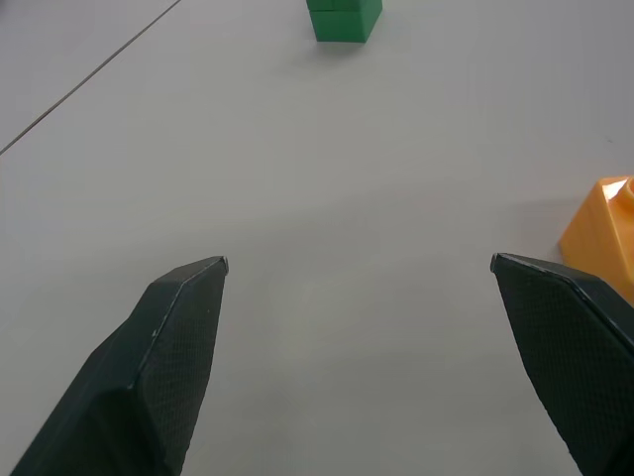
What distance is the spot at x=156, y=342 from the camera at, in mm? 60 mm
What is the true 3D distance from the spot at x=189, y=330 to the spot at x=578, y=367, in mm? 69 mm
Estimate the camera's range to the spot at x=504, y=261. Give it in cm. 9 cm
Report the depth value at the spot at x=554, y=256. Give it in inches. 5 in
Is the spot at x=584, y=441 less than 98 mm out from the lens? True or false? true
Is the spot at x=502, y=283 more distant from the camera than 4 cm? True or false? true
